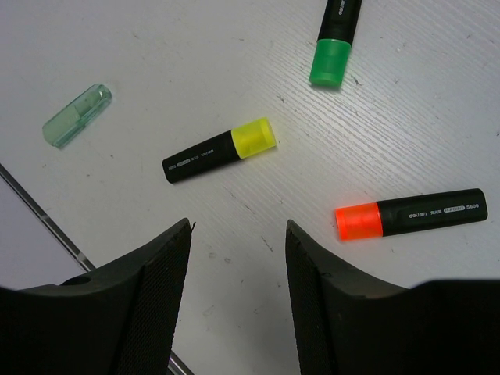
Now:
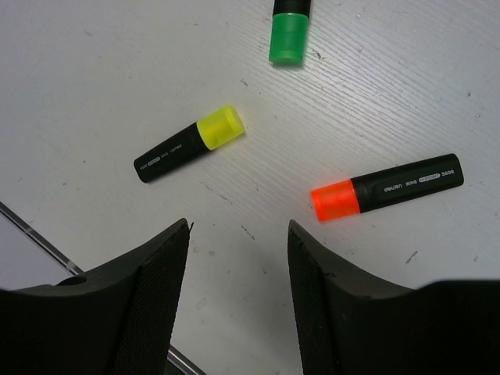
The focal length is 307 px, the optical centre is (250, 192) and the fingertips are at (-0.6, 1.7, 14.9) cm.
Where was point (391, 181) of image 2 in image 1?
[416, 208]
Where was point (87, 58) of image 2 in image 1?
[130, 59]
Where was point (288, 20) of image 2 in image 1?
[332, 46]
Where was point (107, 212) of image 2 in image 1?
[127, 208]
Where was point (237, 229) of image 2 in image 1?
[256, 239]
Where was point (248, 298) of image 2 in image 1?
[259, 311]
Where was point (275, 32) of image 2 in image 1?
[318, 55]
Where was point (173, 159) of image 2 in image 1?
[202, 163]
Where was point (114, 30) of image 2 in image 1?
[161, 36]
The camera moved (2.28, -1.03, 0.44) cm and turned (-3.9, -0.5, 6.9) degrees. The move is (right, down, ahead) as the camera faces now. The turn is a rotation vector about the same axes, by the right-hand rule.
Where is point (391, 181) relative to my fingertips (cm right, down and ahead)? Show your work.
Match in image 1: (416, 208)
Lens distortion: small
Corrected for the turn = (416, 208) rotated by (3.9, 0.5, -6.9) degrees = (419, 167)
Shift in x = 419 - 391 = 28 px
Pixels from centre = 419 - 250 = 169 px
Depth = (focal length · move right - pixels from centre · move ahead) / shift = (307 · 2.28 - 169 · 0.44) / 28 = (699.96 - 74.36) / 28 = 625.6 / 28 = 22.3 cm
Right of the camera = (x - centre x) · depth / focal length = (391 - 250) · 22.3 / 307 = 10.2 cm
Down from the camera = (y - centre y) · depth / focal length = (181 - 192) · 22.3 / 307 = -0.8 cm
From the fingertips = (right, down, depth) - fingertips = (10.2, -0.8, 22.3) - (-0.6, 1.7, 14.9) = (10.8, -2.5, 7.4) cm
Between the fingers? no
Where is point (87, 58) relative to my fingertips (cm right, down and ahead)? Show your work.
Match in image 1: (130, 59)
Lens distortion: small
Corrected for the turn = (130, 59) rotated by (3.9, 0.5, -6.9) degrees = (113, 50)
Shift in x = 113 - 87 = 26 px
Pixels from centre = 113 - 250 = -137 px
Depth = (focal length · move right - pixels from centre · move ahead) / shift = (307 · 2.28 - (-137) · 0.44) / 26 = (699.96 - (-60.28)) / 26 = 760.24 / 26 = 29.2 cm
Right of the camera ≈ -15.7 cm
Down from the camera ≈ -12.9 cm
From the fingertips = (right, down, depth) - fingertips = (-15.7, -12.9, 29.2) - (-0.6, 1.7, 14.9) = (-15.1, -14.6, 14.3) cm
Between the fingers? no
